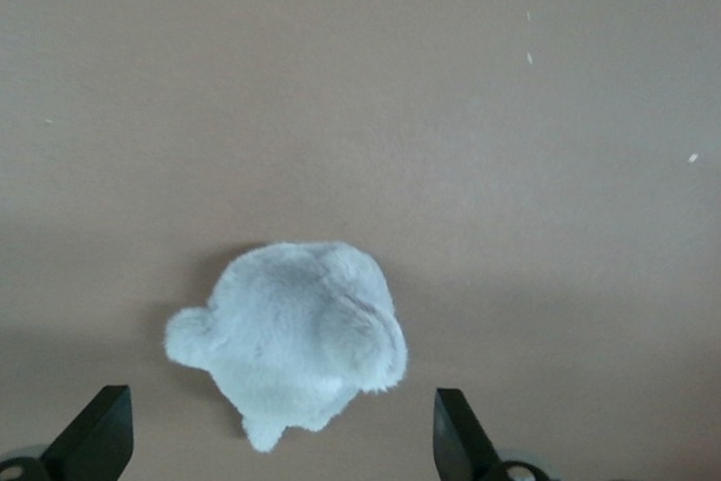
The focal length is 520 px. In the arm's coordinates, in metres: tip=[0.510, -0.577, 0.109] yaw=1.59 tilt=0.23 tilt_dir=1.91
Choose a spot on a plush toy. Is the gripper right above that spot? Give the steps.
Plush toy: at (294, 333)
Going straight down, the gripper lands at: (264, 371)
Error right in the picture ~ 0.012 m
Error up in the picture ~ 0.017 m
Picture right, in the arm's axes = (cos(yaw), sin(yaw)) = (cos(1.59), sin(1.59)) = (-0.019, 1.000)
Picture up, in the arm's axes = (-sin(yaw), cos(yaw)) = (-1.000, -0.019)
Move = error right * picture right + error up * picture up = 0.012 * (-0.019, 1.000) + 0.017 * (-1.000, -0.019) = (-0.017, 0.012) m
Goal = tip + move = (0.510, -0.577) + (-0.017, 0.012) = (0.493, -0.565) m
Distance to move = sqrt((-0.017)**2 + 0.012**2) = 0.021 m
Lined up (within 0.02 m)? 0.021 >= 0.02, so no
